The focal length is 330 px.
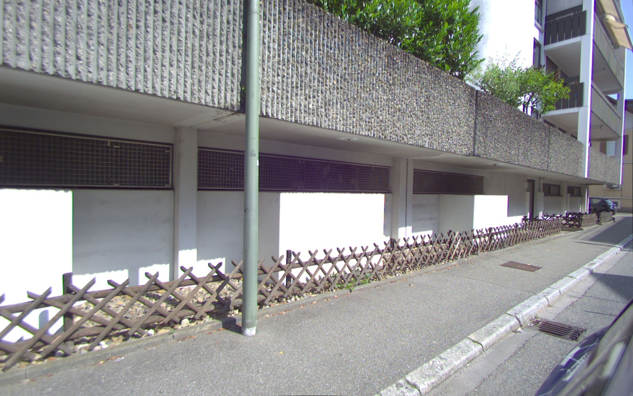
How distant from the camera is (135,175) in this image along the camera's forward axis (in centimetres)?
423

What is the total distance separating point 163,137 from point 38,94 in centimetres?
149

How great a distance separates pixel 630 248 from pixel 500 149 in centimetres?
642

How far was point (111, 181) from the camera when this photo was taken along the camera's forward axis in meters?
4.05

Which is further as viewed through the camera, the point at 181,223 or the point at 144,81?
the point at 181,223

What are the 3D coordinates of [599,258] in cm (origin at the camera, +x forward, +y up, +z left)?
(761, -143, -669)

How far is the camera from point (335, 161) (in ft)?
21.5

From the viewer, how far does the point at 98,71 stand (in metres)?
2.39

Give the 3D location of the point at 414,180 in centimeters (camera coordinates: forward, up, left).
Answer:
(836, 35, -261)

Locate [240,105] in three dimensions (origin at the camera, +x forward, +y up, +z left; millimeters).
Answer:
(3194, 829, 700)

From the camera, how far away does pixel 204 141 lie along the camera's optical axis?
4740 mm

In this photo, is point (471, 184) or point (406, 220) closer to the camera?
point (406, 220)

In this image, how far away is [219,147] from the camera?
16.6 feet

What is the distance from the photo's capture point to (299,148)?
589cm

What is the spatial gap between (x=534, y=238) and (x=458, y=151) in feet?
19.2

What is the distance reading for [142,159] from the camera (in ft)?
14.1

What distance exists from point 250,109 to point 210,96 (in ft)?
1.21

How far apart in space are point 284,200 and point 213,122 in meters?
1.33

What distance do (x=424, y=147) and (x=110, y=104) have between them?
189 inches

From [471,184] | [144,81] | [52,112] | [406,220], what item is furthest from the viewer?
[471,184]

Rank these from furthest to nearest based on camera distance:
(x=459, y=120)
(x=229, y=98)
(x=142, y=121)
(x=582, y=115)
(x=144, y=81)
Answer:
(x=582, y=115) > (x=459, y=120) > (x=142, y=121) > (x=229, y=98) > (x=144, y=81)

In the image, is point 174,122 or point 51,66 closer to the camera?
point 51,66

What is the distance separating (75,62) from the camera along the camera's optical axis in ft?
7.59
